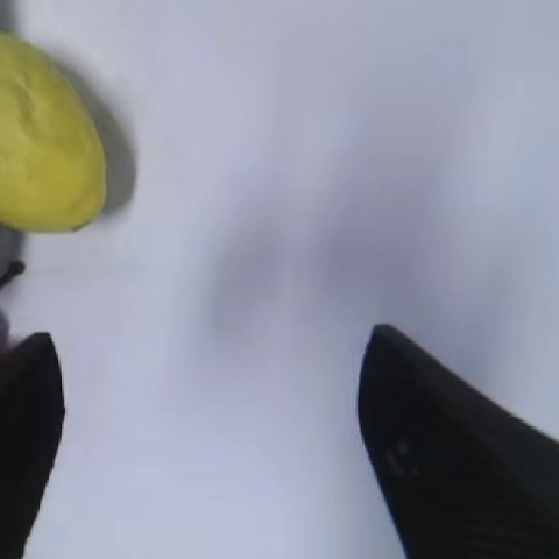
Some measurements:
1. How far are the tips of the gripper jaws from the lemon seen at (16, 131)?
0.122 m.
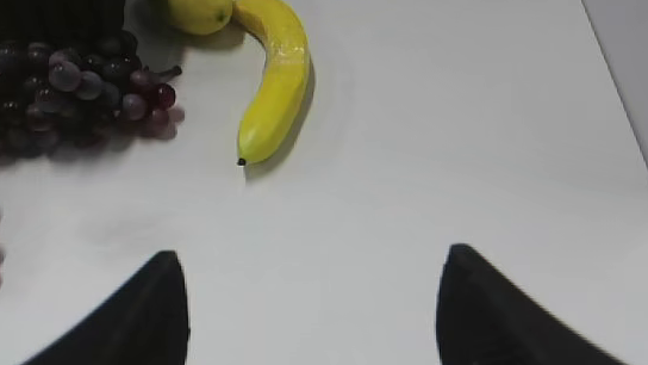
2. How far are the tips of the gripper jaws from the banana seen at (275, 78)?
0.327 m.
